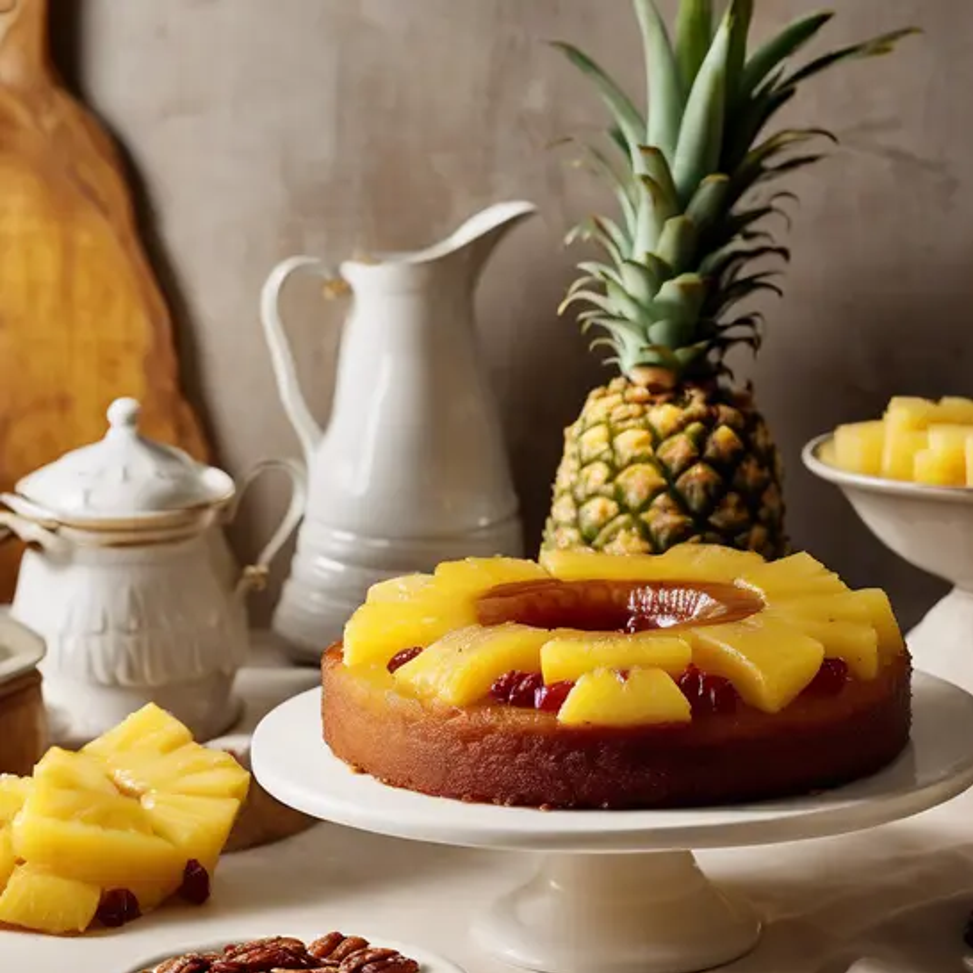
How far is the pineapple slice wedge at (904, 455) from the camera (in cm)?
187.2
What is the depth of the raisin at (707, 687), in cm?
158.6
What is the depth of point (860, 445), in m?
1.891
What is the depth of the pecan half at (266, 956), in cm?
159.0
